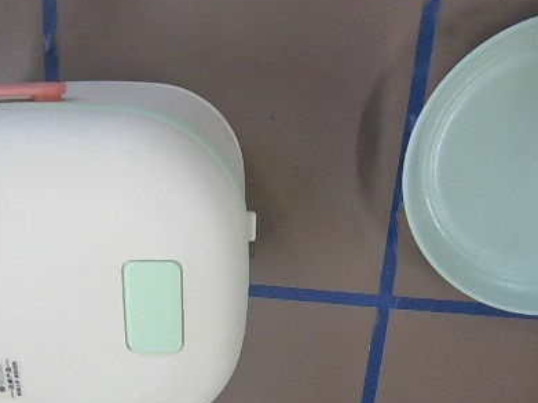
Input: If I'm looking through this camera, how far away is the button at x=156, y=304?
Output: 27.5 cm.
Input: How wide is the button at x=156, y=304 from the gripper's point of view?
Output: 2.5 cm.
